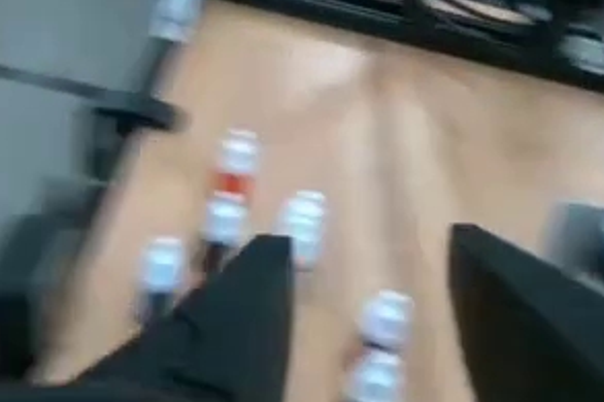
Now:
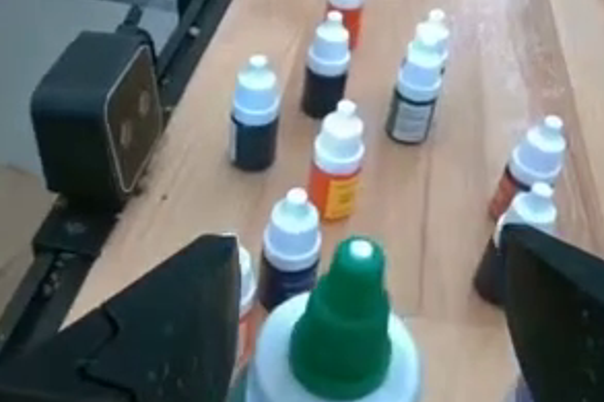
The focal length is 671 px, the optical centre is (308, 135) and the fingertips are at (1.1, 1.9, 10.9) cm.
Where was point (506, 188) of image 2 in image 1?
[361, 346]
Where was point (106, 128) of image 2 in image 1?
[33, 303]
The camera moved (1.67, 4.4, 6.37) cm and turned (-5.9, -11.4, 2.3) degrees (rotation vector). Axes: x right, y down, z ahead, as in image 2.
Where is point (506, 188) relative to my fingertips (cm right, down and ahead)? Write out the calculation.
In image 1: (361, 346)
Lens distortion: small
With the camera's turn undone = (361, 346) rotated by (5.9, 11.4, -2.3) degrees = (503, 273)
Disparity in y = 273 − 188 = 85 px
Pixels from centre = 273 − 135 = 138 px
Depth = (focal length × move down − pixels from centre × move ahead) / disparity = (671 × 4.4 − 138 × 6.37) / 85 = (2952.4 − 879.06) / 85 = 2073.34 / 85 = 24.4 cm
Right of the camera = (x − centre x) × depth / focal length = (506 − 308) × 24.4 / 671 = 7.2 cm
Down from the camera = (y − centre y) × depth / focal length = (188 − 135) × 24.4 / 671 = 1.9 cm
Offset = (right, down, depth) − fingertips = (7.2, 1.9, 24.4) − (1.1, 1.9, 10.9) = (6.1, 0.0, 13.5) cm
Between the fingers? no
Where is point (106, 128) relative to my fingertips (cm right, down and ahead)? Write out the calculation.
In image 1: (33, 303)
Lens distortion: small
With the camera's turn undone = (33, 303) rotated by (5.9, 11.4, -2.3) degrees = (188, 231)
Disparity in y = 231 − 128 = 103 px
Pixels from centre = 231 − 135 = 96 px
Depth = (focal length × move down − pixels from centre × move ahead) / disparity = (671 × 4.4 − 96 × 6.37) / 103 = (2952.4 − 611.52) / 103 = 2340.88 / 103 = 22.7 cm
Right of the camera = (x − centre x) × depth / focal length = (106 − 308) × 22.7 / 671 = -6.8 cm
Down from the camera = (y − centre y) × depth / focal length = (128 − 135) × 22.7 / 671 = -0.2 cm
Offset = (right, down, depth) − fingertips = (-6.8, -0.2, 22.7) − (1.1, 1.9, 10.9) = (-7.9, -2.1, 11.8) cm
Between the fingers? no
